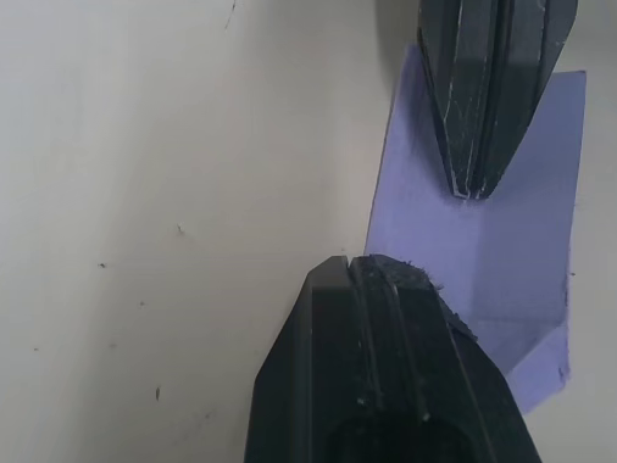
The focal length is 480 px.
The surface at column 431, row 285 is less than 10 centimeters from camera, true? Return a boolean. True
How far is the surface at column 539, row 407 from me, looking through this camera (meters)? It's about 0.084 meters away.
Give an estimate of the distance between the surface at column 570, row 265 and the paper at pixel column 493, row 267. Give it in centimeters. ~1.5 centimeters
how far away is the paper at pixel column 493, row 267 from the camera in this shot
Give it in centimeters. 9.8 centimeters or so.
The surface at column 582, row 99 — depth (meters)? 0.113 meters, roughly.
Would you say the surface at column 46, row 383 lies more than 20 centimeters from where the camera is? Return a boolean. False
